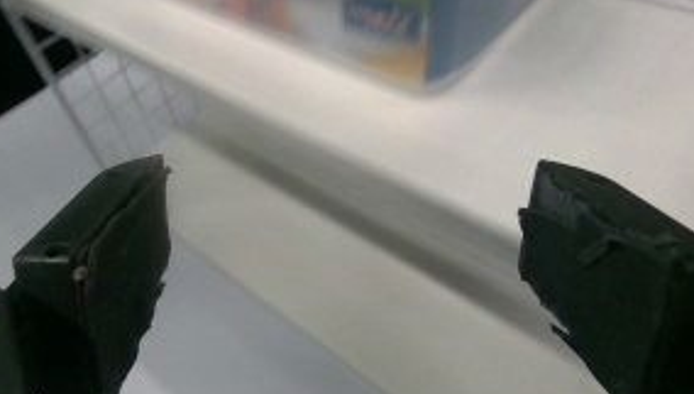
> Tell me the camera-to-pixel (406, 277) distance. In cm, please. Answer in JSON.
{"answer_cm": 36.4}
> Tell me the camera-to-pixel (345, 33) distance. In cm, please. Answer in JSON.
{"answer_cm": 19.6}
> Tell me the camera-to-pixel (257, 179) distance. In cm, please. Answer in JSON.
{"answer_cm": 42.9}
